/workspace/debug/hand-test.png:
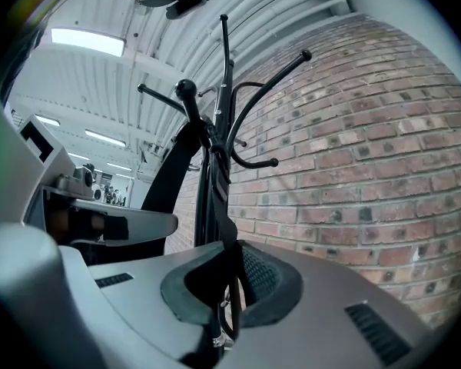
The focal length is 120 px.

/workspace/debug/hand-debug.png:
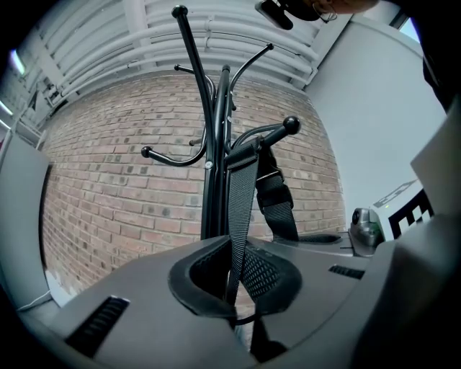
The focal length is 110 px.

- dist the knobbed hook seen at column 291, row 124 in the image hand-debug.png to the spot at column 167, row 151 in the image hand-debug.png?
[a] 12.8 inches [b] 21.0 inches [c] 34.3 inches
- [b] 21.0 inches
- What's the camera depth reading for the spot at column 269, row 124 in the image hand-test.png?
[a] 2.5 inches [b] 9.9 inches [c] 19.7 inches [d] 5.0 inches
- [c] 19.7 inches
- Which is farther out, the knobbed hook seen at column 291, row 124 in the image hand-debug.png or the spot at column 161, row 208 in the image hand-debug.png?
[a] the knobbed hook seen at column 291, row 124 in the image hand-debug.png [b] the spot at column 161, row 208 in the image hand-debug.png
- [b] the spot at column 161, row 208 in the image hand-debug.png
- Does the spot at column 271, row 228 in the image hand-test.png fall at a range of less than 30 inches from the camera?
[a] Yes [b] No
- [a] Yes
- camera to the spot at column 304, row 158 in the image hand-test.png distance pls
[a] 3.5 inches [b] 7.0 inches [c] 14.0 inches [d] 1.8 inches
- [c] 14.0 inches
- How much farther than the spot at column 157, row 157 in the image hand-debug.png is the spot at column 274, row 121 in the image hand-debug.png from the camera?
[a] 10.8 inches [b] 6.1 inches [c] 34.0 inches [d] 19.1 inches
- [d] 19.1 inches
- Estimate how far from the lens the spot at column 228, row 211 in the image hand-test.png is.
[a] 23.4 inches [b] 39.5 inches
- [a] 23.4 inches
